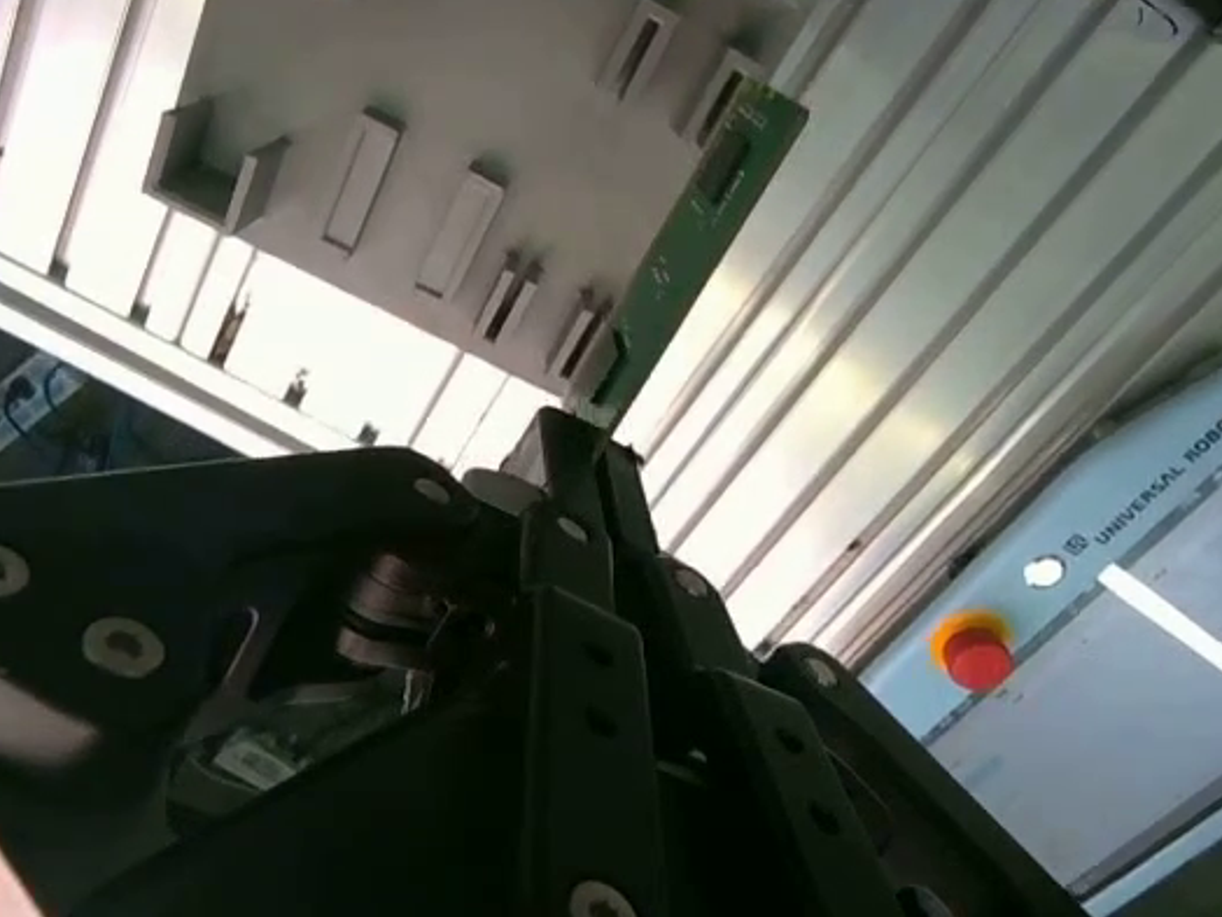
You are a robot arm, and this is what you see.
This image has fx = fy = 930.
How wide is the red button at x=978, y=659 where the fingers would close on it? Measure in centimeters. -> 2.7 cm, roughly.
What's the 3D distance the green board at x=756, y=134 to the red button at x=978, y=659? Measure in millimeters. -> That's roughly 345 mm.
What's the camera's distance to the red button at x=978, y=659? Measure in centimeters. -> Its depth is about 42.7 cm.
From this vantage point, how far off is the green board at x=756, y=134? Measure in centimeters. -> Close to 15.9 cm.
